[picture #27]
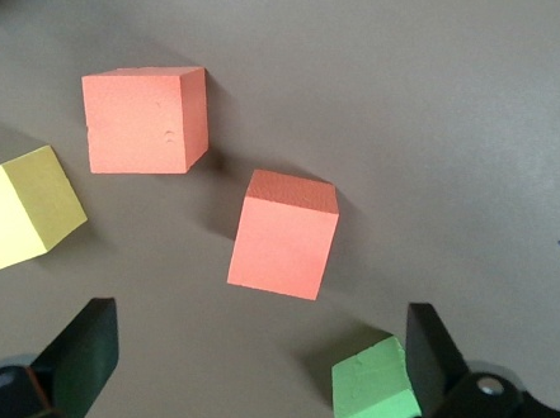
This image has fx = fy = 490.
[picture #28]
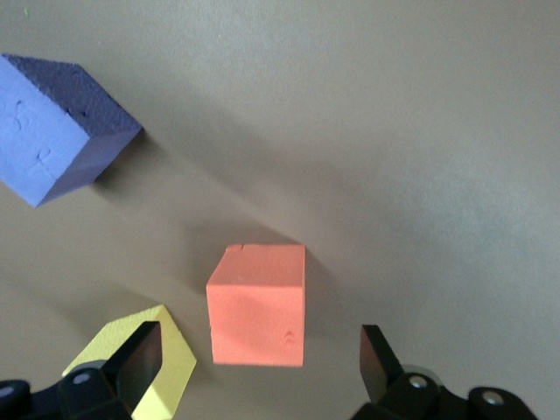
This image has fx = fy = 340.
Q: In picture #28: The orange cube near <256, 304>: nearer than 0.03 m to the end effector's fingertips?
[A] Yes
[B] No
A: [B] No
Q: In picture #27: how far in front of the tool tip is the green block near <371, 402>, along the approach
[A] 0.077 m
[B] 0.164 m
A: [B] 0.164 m
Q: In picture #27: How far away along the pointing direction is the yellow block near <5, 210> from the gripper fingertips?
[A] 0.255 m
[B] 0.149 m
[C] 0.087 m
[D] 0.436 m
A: [B] 0.149 m
